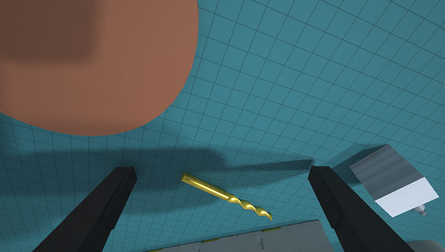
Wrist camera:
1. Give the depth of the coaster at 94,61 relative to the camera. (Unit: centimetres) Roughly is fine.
8cm.
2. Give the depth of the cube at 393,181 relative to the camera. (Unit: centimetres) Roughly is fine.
10cm.
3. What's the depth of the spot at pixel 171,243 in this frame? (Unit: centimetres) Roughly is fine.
17cm.
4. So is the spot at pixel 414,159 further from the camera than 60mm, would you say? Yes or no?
Yes.
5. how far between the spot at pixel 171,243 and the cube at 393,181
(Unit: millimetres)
159mm.
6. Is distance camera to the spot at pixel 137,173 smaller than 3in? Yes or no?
No.
